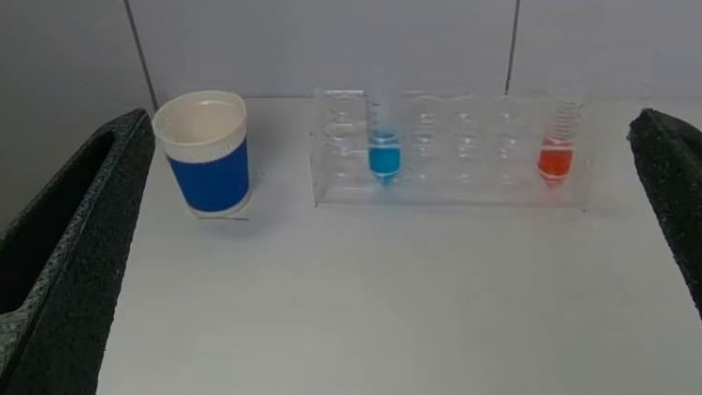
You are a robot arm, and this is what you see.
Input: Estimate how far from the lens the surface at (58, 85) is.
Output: around 74 centimetres
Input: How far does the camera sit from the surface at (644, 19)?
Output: around 59 centimetres
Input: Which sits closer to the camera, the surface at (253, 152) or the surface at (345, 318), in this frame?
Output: the surface at (345, 318)
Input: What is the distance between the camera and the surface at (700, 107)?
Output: around 62 centimetres
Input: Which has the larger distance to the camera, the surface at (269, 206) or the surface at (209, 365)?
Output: the surface at (269, 206)
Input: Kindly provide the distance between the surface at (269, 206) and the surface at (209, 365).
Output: around 16 centimetres
